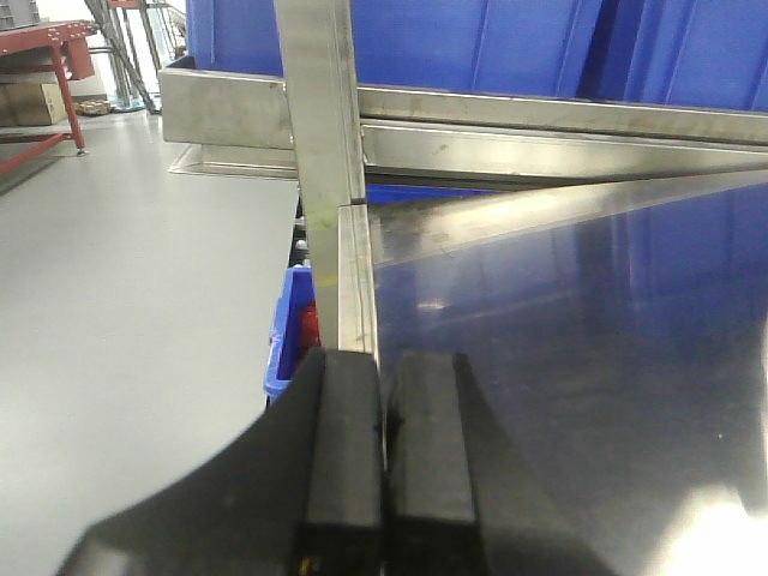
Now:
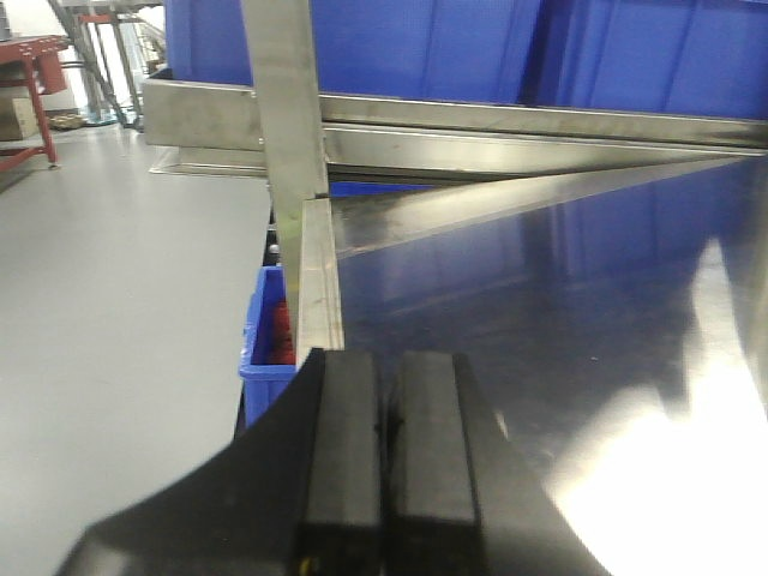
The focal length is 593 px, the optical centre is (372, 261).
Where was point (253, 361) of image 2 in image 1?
[280, 375]
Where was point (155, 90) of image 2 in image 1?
[174, 81]
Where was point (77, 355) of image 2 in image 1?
[99, 349]
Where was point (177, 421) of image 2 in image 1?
[198, 423]
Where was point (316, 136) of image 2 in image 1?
[353, 134]
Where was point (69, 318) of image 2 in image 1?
[92, 310]
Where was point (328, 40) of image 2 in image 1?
[367, 25]
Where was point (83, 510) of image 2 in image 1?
[101, 514]
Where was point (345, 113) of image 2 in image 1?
[386, 108]
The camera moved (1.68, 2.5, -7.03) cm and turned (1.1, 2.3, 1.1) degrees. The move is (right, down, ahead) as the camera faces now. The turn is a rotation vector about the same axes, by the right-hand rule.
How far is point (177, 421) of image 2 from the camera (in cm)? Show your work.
In image 1: (198, 423)
Lens distortion: small
With the camera's turn undone = (198, 423) rotated by (-1.1, -2.3, -1.1) degrees = (174, 441)
Shift in y = 441 - 421 = 20 px
Pixels from centre = 441 - 261 = 180 px
Depth = (focal length · move down - pixels from centre · move ahead) / shift = (593 · 2.5 - 180 · (-7.03)) / 20 = (1482.5 - (-1265.4)) / 20 = 2747.9 / 20 = 137.4 cm
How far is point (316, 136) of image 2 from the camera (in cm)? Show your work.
In image 1: (353, 134)
Lens distortion: small
With the camera's turn undone = (353, 134) rotated by (-1.1, -2.3, -1.1) degrees = (327, 146)
Shift in x = 327 - 316 = 11 px
Pixels from centre = 327 - 372 = -45 px
Depth = (focal length · move right - pixels from centre · move ahead) / shift = (593 · 1.68 - (-45) · (-7.03)) / 11 = (996.24 - 316.35) / 11 = 679.89 / 11 = 61.8 cm
